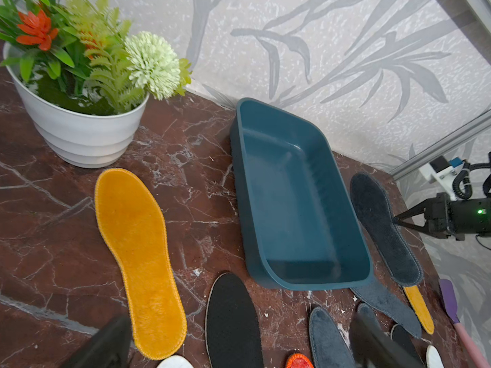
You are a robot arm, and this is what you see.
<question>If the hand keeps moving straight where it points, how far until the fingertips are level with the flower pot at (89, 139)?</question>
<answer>18.9 centimetres</answer>
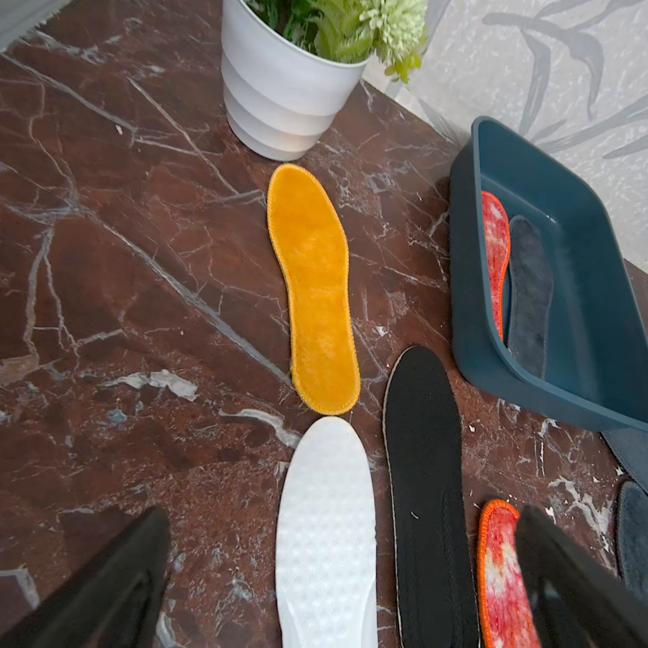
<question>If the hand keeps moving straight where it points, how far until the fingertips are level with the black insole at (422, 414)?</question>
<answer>18.7 centimetres</answer>
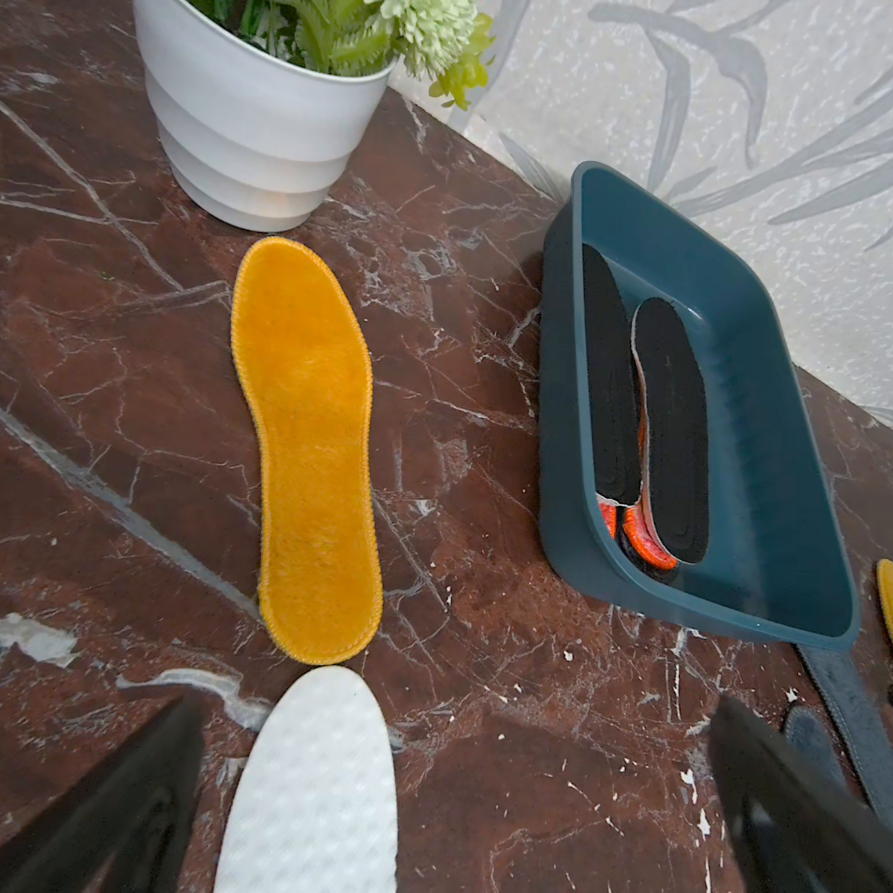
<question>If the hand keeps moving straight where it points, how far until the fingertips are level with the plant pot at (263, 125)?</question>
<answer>22.0 centimetres</answer>
